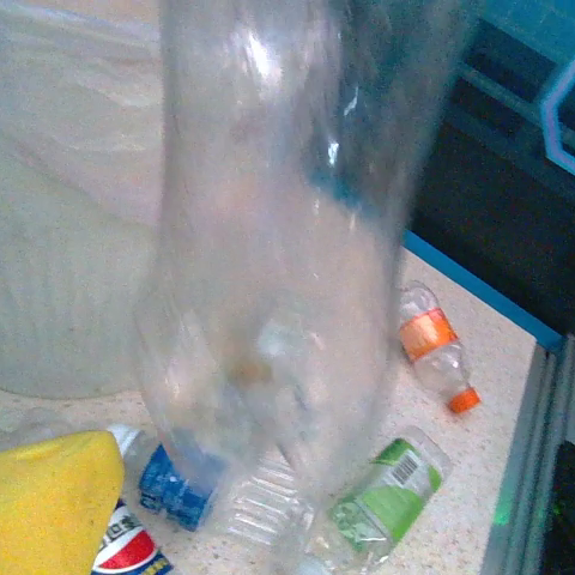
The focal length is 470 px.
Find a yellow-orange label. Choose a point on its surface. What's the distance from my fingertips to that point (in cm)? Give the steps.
Where the fingertips would meet: pixel (348, 458), depth ≈ 9.3 cm
Yellow-orange label: pixel (427, 332), depth ≈ 51.4 cm
Forward = object depth - fingertip depth = 51.4 - 9.3 = 42.1 cm
Right of the fingertips ≈ 9.2 cm
Down from the fingertips ≈ 1.6 cm
Straight-line distance = √(forward² + right² + down²) = √(42.1² + 9.2² + 1.6²) = 43.1 cm
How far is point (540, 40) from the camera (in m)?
0.547
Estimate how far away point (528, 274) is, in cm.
69.5
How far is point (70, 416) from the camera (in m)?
0.359
